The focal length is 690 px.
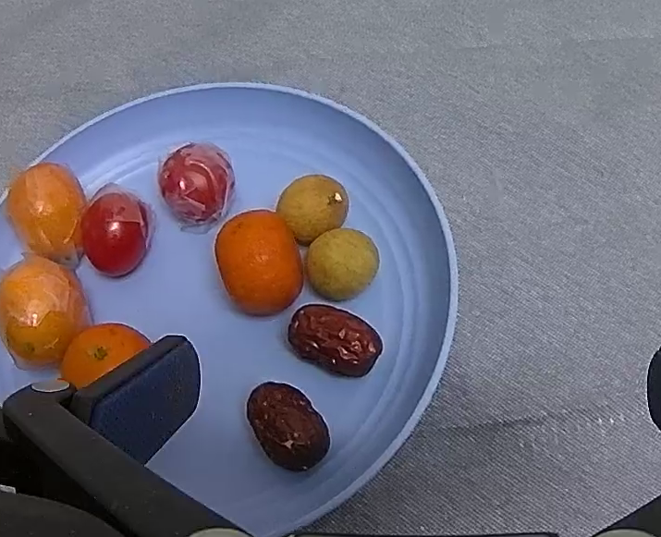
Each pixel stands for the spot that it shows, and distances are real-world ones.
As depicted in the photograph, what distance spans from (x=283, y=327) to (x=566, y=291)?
10.7 centimetres

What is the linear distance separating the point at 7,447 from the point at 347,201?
19.5 centimetres

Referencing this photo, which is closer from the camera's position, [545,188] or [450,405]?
[450,405]

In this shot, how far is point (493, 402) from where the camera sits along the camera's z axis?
0.233 meters

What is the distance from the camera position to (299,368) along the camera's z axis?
24.8cm

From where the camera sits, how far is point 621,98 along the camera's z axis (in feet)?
0.970

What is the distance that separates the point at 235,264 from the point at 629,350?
146mm

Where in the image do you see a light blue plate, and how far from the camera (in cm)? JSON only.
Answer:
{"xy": [422, 231], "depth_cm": 25.4}

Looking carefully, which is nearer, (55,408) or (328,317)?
(55,408)

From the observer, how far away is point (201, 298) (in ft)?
0.886

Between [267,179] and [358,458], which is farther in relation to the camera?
[267,179]

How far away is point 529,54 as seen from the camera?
31.8 cm

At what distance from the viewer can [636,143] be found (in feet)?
0.922

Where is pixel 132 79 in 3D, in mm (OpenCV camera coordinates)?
(-107, -97, 346)

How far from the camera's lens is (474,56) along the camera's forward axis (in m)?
0.321

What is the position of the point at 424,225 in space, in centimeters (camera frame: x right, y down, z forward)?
(3.5, -1.6, 25.3)

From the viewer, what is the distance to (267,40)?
0.347m

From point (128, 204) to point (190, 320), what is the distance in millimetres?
53
